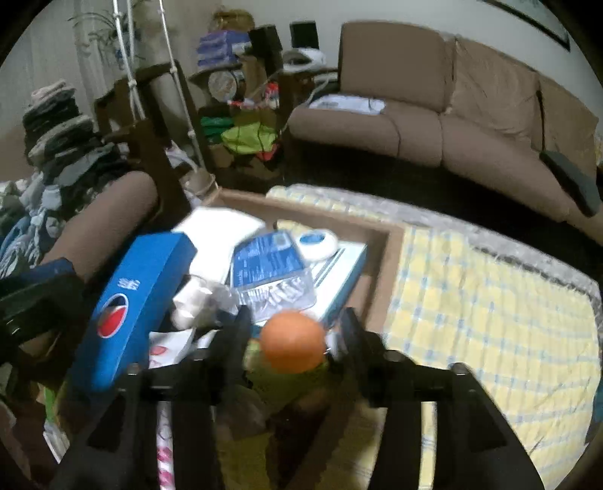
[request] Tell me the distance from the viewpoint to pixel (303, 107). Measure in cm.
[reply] 81.8 cm
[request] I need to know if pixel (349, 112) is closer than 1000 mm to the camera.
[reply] yep
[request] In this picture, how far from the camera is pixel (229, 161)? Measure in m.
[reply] 1.345 m
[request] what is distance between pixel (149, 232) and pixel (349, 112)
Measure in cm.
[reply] 81.9 cm
